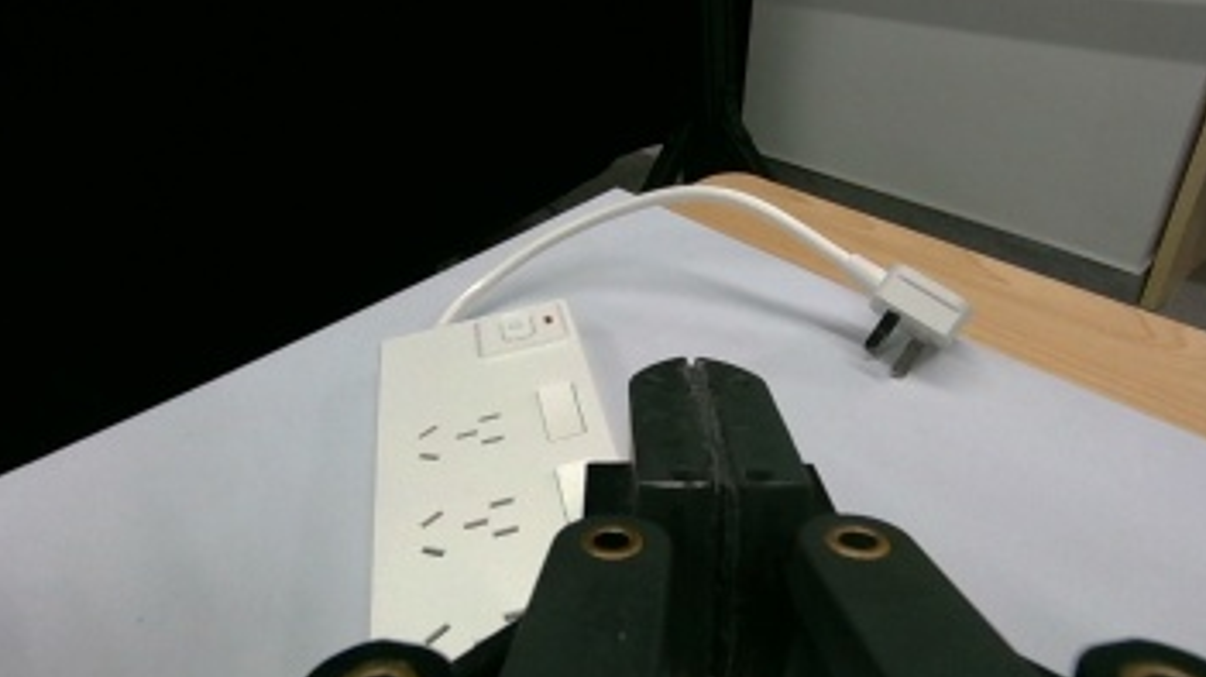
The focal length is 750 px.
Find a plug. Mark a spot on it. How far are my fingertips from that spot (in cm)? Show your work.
Where the fingertips would meet: pixel (686, 417), depth ≈ 11.2 cm
Plug: pixel (925, 311), depth ≈ 28.8 cm
Forward = object depth − fingertip depth = 28.8 − 11.2 = 17.6 cm
Right of the fingertips ≈ 10.7 cm
Down from the fingertips ≈ -3.1 cm
Total distance = √(forward² + right² + down²) = √(17.6² + 10.7² + (-3.1)²) = 20.8 cm
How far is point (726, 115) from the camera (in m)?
1.329
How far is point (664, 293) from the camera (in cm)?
37.4
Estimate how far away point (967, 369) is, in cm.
30.4
